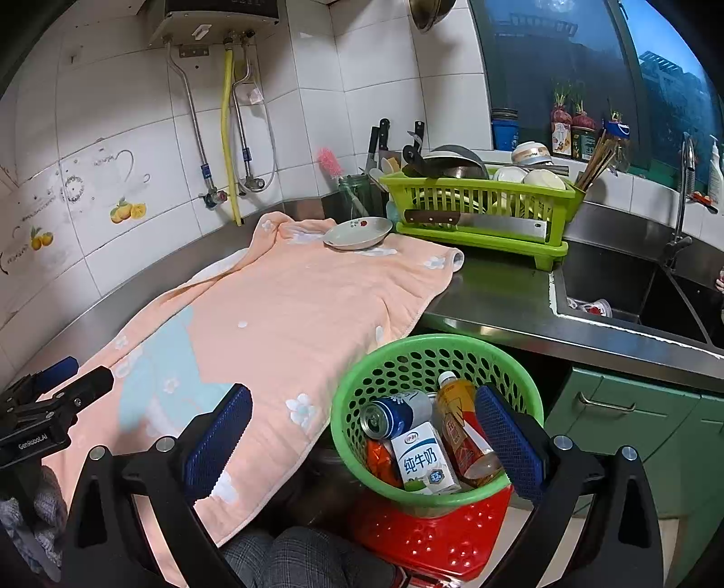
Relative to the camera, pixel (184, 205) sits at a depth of 59.0 centimetres.
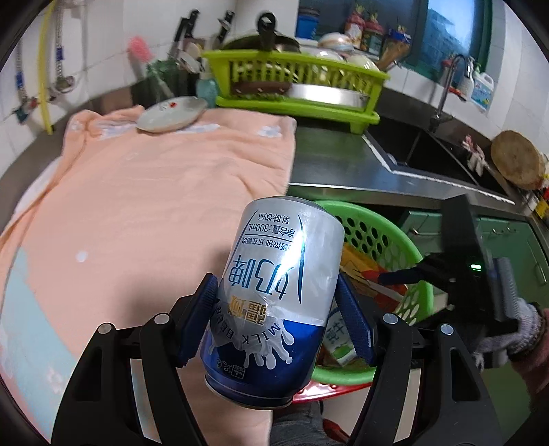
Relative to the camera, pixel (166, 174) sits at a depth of 28.8 centimetres.
